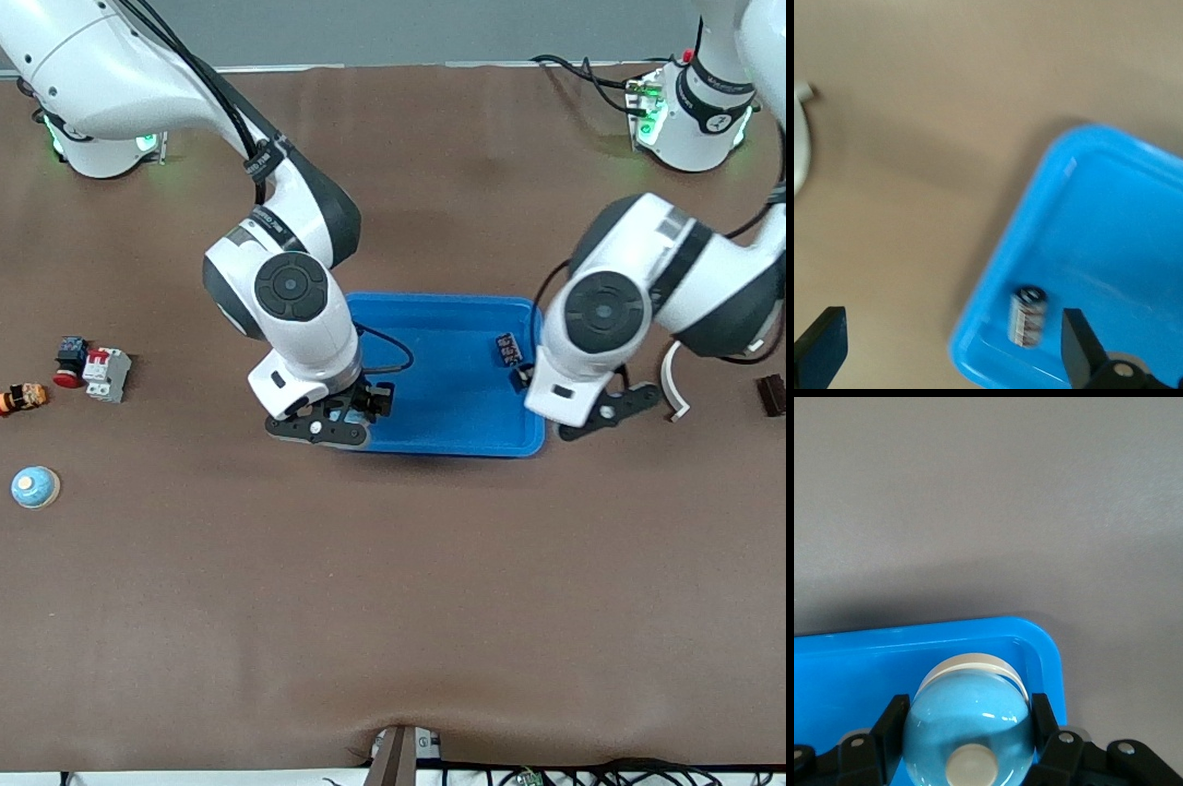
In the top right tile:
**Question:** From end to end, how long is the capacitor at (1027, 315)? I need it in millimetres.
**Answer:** around 52 mm

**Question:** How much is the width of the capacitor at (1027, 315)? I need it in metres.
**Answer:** around 0.029 m

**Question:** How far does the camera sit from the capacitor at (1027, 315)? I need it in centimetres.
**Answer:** around 30.6 cm

